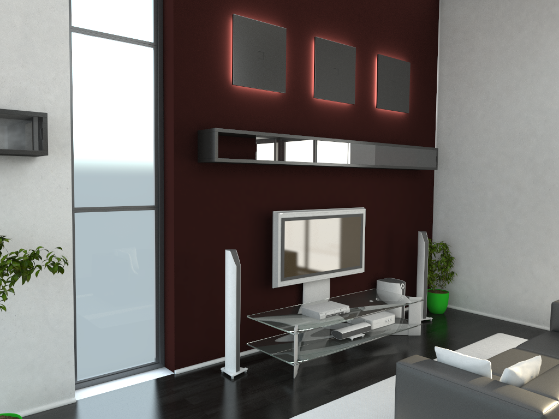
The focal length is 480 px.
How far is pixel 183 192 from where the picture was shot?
450 centimetres

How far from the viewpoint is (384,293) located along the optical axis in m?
6.00

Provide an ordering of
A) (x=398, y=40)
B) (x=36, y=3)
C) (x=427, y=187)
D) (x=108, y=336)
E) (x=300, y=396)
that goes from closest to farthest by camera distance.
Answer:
1. (x=36, y=3)
2. (x=300, y=396)
3. (x=108, y=336)
4. (x=398, y=40)
5. (x=427, y=187)

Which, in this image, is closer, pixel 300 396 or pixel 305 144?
pixel 300 396

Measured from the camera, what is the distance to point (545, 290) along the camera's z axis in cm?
602

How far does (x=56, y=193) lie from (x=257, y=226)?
2.01m

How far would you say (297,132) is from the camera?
537cm

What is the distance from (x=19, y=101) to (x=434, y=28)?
5653mm

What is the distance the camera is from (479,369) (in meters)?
2.94

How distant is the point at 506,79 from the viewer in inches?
248

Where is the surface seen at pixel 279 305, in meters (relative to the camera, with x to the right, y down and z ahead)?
(0.00, 1.06, 5.34)

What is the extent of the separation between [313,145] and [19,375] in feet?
11.0

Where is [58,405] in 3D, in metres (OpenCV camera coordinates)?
(-1.76, 1.56, 3.85)

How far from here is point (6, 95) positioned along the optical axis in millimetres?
3529

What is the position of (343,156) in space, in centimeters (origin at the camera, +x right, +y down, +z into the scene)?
(72, -59, 544)

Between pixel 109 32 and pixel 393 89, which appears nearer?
pixel 109 32

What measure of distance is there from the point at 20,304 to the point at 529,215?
5.73 metres

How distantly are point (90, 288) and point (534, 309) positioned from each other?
5258 mm

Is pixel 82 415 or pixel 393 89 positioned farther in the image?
pixel 393 89

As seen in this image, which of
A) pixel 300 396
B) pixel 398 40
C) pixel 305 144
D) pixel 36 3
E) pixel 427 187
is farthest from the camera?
pixel 427 187

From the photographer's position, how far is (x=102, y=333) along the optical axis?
4.30 metres

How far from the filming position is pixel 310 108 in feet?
18.0

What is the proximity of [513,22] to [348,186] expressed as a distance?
3.03 m
